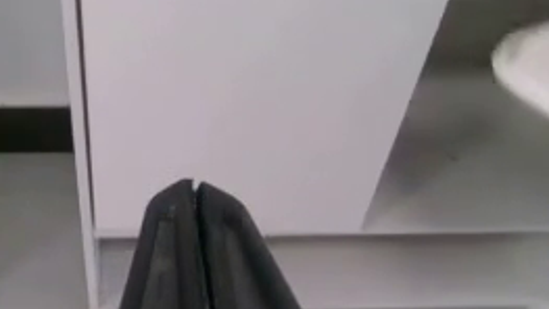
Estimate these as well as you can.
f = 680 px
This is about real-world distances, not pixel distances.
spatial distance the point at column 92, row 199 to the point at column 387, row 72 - 28.3 cm
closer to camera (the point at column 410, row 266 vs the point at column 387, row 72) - The point at column 387, row 72
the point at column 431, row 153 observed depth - 81.0 cm
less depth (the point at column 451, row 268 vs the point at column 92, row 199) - The point at column 92, row 199
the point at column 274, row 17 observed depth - 52.9 cm
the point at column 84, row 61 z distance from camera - 52.6 cm
